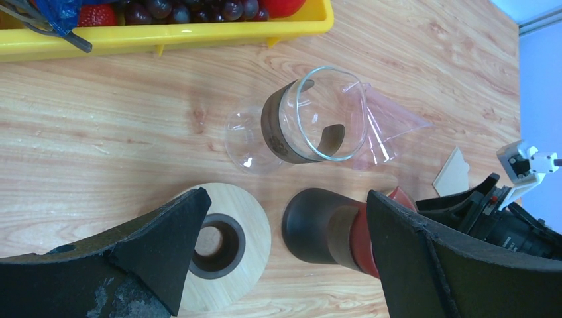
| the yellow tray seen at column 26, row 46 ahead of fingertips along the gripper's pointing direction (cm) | 9 |
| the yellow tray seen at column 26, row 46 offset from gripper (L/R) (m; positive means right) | -0.17 |
